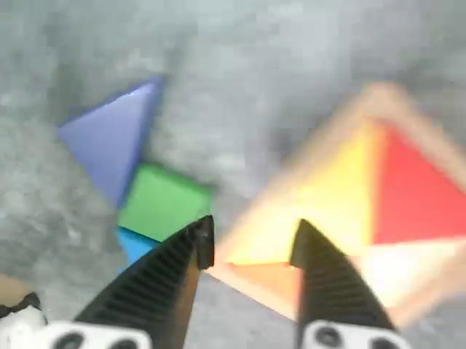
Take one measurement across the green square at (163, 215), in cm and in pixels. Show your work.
Real span ~ 3.9 cm
Edge pixels: (154, 240), (180, 175)
Span in pixels = sqrt((180 - 154)**2 + (240 - 175)**2) = 70 px
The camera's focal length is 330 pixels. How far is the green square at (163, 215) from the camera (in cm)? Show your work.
Depth = focal length * real span / span in pixels = 330 * 3.9 / 70 = 18.4 cm
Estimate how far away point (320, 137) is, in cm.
15.7
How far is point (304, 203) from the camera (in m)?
0.171
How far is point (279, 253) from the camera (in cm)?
18.6
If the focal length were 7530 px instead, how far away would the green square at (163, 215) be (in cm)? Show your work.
Depth = focal length * real span / span in pixels = 7530 * 3.9 / 70 = 419.5 cm
